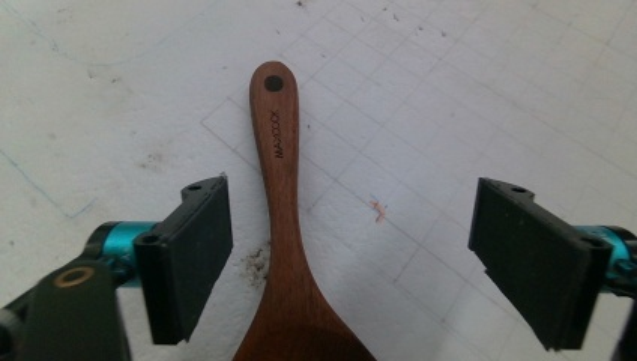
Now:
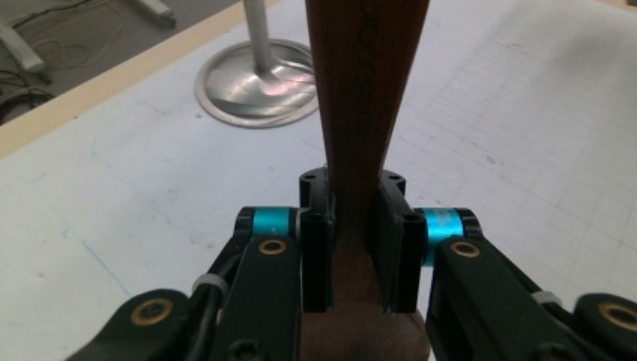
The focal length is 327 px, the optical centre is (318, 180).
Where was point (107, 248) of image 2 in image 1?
out of view
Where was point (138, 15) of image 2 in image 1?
out of view
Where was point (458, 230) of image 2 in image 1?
on the gripper
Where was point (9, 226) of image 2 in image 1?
out of view
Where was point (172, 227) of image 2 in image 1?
[62, 56]
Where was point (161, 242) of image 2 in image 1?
[45, 74]
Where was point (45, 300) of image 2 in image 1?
out of view
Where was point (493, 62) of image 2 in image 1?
out of view
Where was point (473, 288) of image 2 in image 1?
on the gripper
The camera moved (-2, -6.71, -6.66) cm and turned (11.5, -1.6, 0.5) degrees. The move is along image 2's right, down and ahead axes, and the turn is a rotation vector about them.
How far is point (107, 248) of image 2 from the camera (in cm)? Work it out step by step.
Match in image 1: out of view, so can't triangulate
Depth by eye ≈ 24.7 cm
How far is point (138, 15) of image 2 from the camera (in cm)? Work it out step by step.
Match in image 1: out of view, so can't triangulate
Depth by eye ≈ 158.3 cm
